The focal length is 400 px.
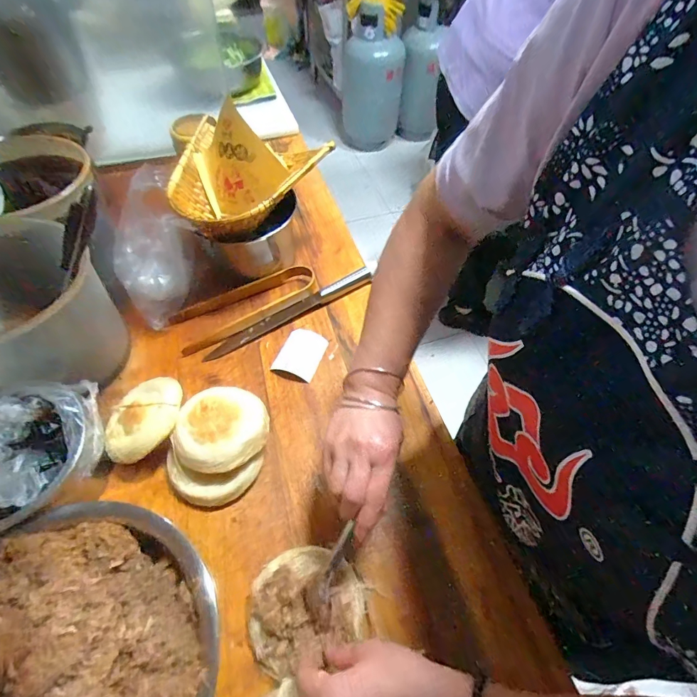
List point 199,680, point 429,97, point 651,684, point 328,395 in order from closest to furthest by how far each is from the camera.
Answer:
point 651,684, point 199,680, point 328,395, point 429,97

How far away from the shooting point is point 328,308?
2.194 ft

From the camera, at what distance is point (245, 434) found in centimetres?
48.3

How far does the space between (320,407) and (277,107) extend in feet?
2.870

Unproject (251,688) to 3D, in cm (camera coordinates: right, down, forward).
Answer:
(-9.8, 34.5, 40.4)

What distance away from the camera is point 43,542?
397mm

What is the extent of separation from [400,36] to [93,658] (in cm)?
251.6

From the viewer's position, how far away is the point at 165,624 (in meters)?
0.375

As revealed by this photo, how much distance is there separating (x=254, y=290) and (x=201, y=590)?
1.460ft

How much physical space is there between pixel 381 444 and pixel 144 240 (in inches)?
19.79

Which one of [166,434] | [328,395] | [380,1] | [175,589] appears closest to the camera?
[175,589]

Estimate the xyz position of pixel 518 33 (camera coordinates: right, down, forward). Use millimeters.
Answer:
(335, -623, 789)

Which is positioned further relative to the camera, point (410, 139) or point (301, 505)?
point (410, 139)

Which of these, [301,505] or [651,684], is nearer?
[651,684]

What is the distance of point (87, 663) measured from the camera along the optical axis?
322mm

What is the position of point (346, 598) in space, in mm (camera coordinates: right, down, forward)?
(-3, 263, 421)

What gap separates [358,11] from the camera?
6.083 feet

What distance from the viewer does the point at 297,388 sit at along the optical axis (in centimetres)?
58.8

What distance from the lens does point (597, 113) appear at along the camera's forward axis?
0.680 feet

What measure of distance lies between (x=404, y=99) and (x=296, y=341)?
211.3cm

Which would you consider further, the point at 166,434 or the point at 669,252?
the point at 166,434

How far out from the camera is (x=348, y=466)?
37.7 cm

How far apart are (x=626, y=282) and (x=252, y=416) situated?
1.362 feet
